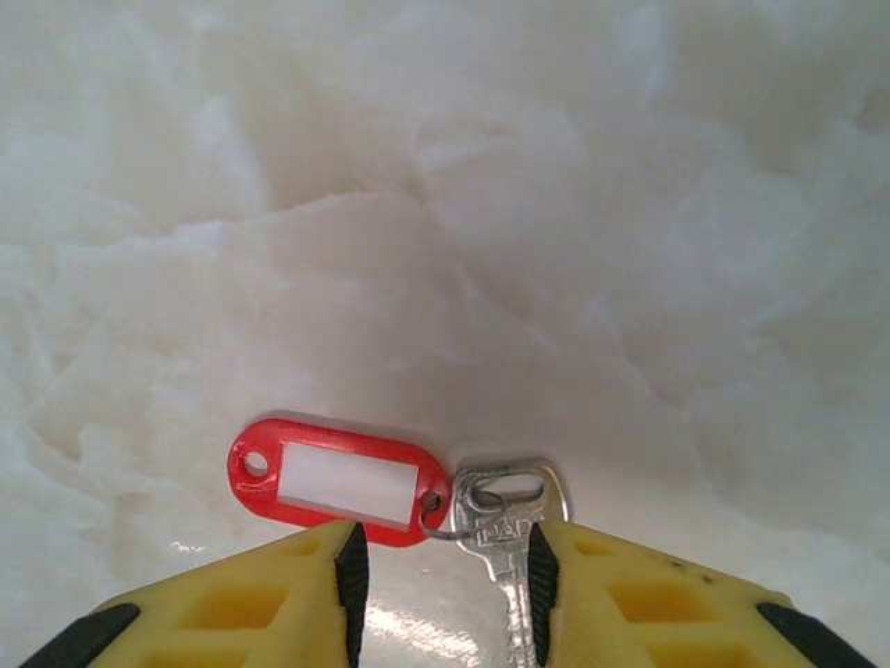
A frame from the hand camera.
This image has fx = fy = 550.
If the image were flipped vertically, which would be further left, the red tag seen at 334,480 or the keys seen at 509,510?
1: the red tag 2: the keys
1
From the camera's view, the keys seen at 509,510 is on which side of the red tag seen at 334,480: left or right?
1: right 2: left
1
